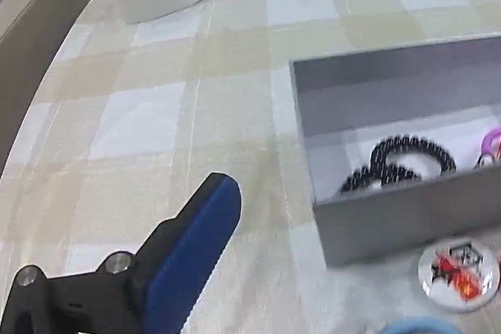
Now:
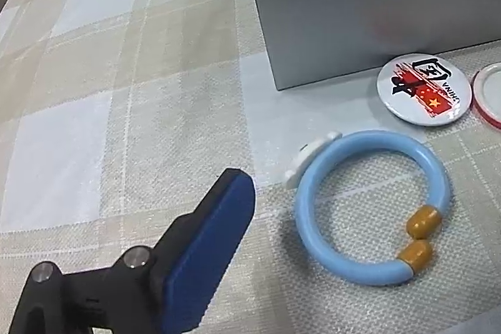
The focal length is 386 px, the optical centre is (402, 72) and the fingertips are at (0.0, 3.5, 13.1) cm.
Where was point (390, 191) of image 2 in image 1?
out of view
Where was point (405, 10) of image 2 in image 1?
[445, 208]
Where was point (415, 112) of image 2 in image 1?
[450, 299]
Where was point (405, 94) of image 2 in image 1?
[442, 282]
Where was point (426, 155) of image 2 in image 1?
out of view
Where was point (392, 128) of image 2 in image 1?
[430, 312]
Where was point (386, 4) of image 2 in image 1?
[430, 206]
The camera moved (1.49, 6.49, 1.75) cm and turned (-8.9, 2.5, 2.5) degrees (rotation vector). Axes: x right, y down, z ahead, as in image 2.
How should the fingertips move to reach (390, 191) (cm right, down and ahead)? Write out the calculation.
Match in image 1: out of view, so can't triangulate
Estimated depth ≈ 14.0 cm
Right of the camera ≈ -0.5 cm
Down from the camera ≈ 4.5 cm
From the fingertips = (right, down, depth) − fingertips = (-0.5, 4.5, 14.0) − (0.0, 3.5, 13.1) = (-0.5, 1.0, 0.9) cm
Would the fingertips close on that exact spot? maybe
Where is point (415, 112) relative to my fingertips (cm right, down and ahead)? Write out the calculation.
Match in image 1: (450, 299)
Lens distortion: too large to triangulate
Estimated depth ≈ 15.9 cm
Right of the camera = (x − centre x) × depth / focal length = (415 − 402) × 15.9 / 386 = 0.5 cm
Down from the camera = (y − centre y) × depth / focal length = (112 − 72) × 15.9 / 386 = 1.6 cm
From the fingertips = (right, down, depth) − fingertips = (0.5, 1.6, 15.9) − (0.0, 3.5, 13.1) = (0.5, -1.9, 2.8) cm
Would the fingertips close on that exact spot? no
